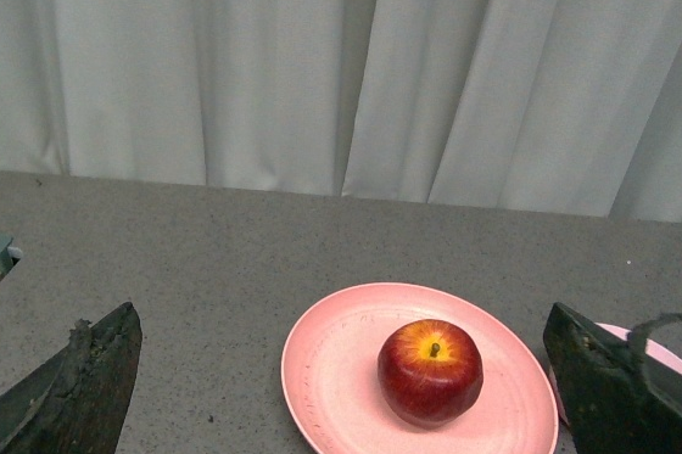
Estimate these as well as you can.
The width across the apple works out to 3.2 inches.
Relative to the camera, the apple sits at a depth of 14.3 inches.
